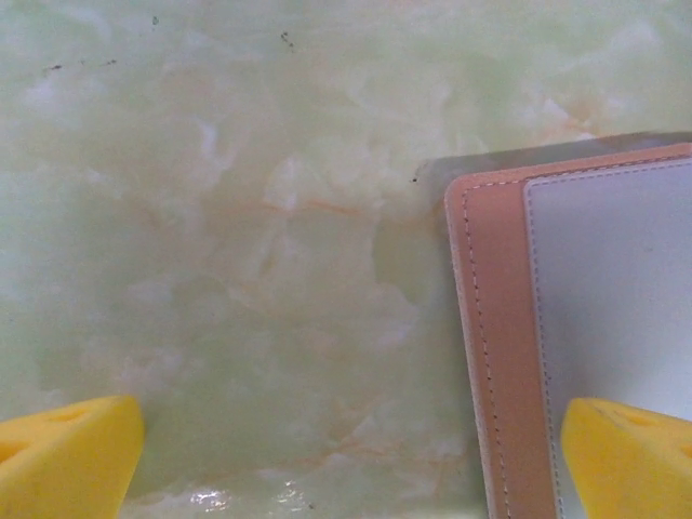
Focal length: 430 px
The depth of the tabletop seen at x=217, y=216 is 9.5 cm.
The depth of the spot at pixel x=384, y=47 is 9.7 cm.
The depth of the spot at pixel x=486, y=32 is 9.9 cm.
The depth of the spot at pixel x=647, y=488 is 6.9 cm.
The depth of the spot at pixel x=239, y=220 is 9.6 cm.
